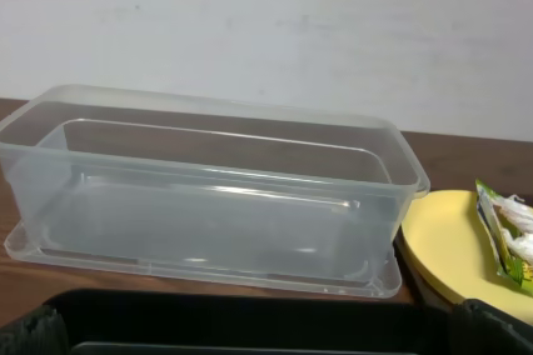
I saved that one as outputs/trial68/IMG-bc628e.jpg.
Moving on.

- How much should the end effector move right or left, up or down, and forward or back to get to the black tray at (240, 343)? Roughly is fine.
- Left: 9 mm, down: 146 mm, forward: 126 mm
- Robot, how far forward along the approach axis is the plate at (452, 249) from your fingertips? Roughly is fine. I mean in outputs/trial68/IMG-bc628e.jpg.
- Approx. 246 mm
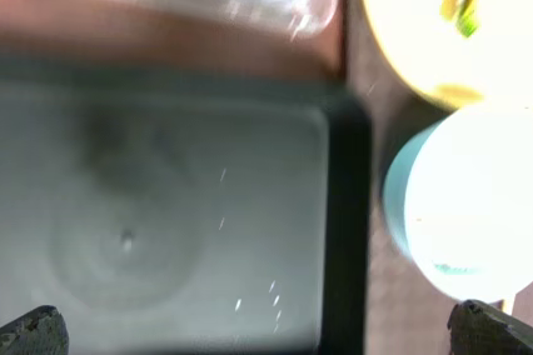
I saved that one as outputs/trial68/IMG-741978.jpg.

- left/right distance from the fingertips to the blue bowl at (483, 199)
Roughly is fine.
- Right: 157 mm
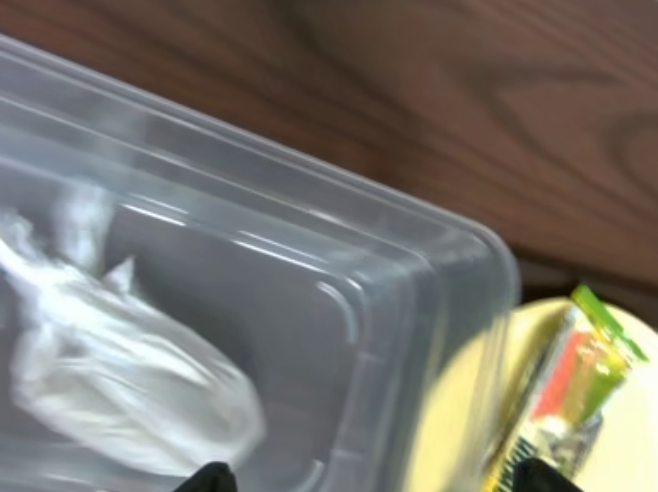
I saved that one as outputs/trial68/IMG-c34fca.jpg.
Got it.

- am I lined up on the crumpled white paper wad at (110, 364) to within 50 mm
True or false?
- False
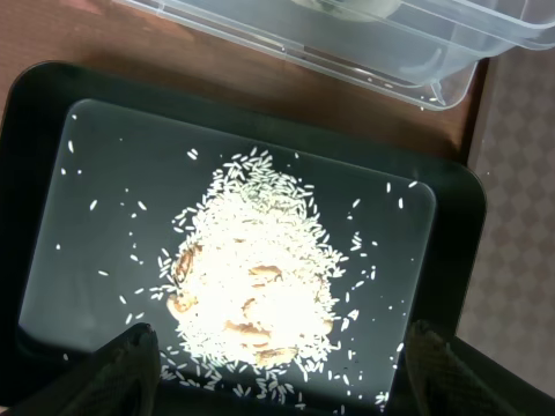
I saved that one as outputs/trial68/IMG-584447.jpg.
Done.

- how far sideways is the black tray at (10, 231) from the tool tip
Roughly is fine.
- Left: 154 mm
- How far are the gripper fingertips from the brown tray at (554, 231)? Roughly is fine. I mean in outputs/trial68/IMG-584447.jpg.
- Approx. 255 mm
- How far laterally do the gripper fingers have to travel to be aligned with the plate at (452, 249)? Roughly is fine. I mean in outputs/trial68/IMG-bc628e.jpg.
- Right: 188 mm
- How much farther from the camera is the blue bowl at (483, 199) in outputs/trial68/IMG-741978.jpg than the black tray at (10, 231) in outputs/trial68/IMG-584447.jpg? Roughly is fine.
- 63 mm
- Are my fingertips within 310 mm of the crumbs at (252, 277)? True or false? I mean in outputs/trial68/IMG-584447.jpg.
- True
